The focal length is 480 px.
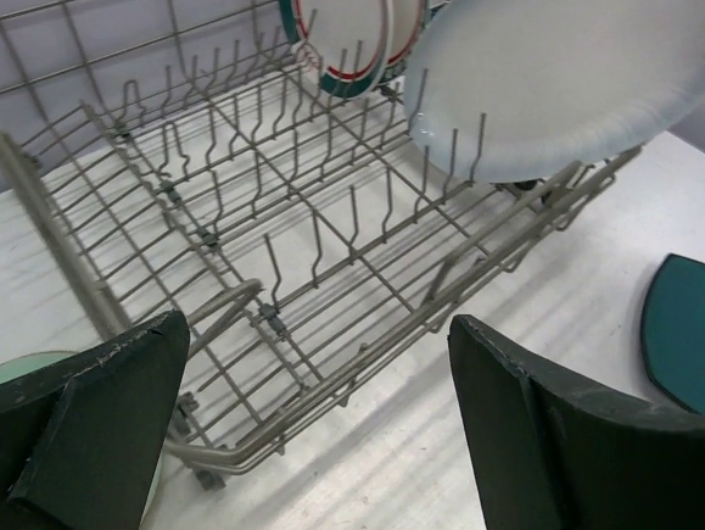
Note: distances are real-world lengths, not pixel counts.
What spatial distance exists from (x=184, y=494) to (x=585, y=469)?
37.7cm

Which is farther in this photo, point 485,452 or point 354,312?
point 354,312

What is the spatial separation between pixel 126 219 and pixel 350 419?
0.314 m

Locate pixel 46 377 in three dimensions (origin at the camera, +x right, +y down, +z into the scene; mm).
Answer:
(-60, 22, 90)

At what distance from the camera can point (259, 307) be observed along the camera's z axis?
452mm

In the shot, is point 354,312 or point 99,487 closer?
point 99,487

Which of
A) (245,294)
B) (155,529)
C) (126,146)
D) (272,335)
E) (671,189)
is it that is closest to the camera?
(245,294)

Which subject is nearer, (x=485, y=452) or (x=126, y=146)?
(x=485, y=452)

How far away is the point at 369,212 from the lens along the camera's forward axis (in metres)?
0.543

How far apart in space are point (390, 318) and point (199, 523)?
24.3 cm

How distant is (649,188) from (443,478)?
46.3 centimetres

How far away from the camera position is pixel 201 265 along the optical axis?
478mm

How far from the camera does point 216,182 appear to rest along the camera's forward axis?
0.528m

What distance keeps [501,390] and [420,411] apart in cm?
34.3

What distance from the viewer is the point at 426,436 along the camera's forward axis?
0.416 metres

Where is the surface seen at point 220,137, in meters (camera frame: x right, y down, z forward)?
(-0.161, -0.156, 0.580)

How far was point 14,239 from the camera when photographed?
482 mm

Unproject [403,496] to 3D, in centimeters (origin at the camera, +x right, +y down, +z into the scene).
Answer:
(4.1, 18.8, 38.7)

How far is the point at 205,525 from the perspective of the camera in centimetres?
36.0

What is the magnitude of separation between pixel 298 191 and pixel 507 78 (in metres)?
0.244

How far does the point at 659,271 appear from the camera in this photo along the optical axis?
0.520 metres

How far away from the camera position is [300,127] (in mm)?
607

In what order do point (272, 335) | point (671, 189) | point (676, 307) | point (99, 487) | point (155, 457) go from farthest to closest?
point (671, 189) → point (676, 307) → point (272, 335) → point (155, 457) → point (99, 487)
